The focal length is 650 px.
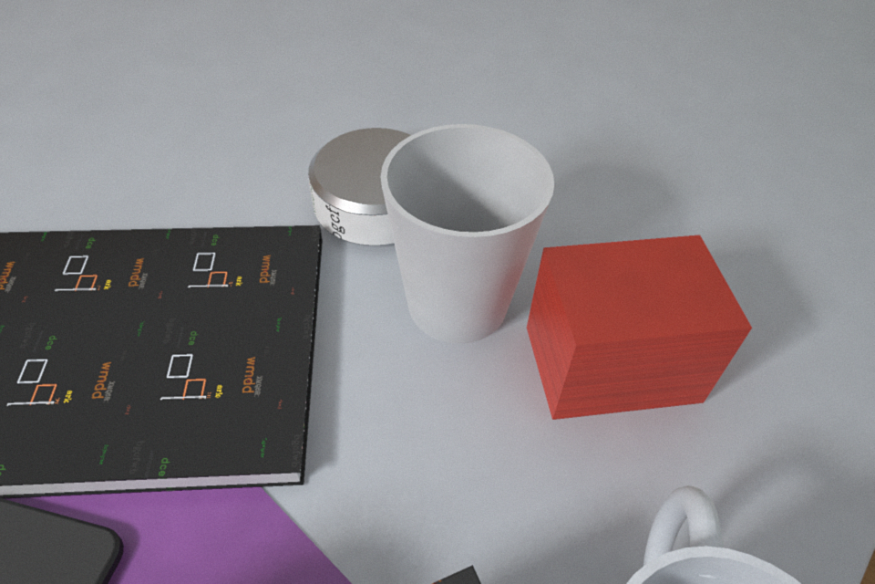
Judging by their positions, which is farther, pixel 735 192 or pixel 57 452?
pixel 735 192

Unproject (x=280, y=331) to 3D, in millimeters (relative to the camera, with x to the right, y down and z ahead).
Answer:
(-85, 21, 352)

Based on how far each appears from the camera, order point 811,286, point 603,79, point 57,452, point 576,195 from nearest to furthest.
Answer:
1. point 57,452
2. point 811,286
3. point 576,195
4. point 603,79

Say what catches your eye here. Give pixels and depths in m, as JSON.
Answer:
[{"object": "block", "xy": [632, 325], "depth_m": 0.297}]

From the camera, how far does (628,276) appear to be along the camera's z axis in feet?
1.037

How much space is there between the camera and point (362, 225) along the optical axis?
15.69 inches

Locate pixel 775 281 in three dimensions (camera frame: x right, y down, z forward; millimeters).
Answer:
(210, -7, 406)

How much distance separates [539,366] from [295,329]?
5.27 inches

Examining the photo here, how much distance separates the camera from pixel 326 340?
0.368m

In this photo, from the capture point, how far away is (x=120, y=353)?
13.40 inches

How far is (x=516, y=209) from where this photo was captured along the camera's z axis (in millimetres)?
353

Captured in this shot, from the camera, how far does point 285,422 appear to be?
317mm

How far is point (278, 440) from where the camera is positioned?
31.1 centimetres

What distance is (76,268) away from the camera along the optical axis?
1.238 ft

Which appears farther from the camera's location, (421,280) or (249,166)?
(249,166)

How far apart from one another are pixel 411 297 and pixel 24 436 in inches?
7.80

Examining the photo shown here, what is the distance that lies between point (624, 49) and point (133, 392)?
48.9 cm
